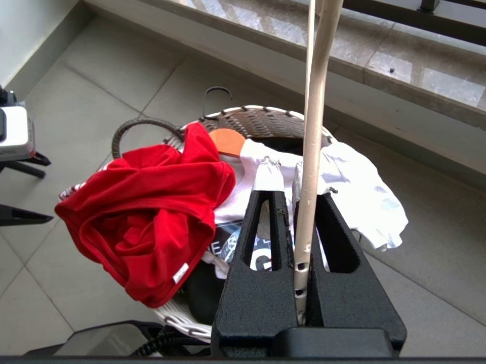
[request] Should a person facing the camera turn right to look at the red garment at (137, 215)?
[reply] yes
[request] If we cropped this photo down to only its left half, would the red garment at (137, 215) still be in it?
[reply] yes
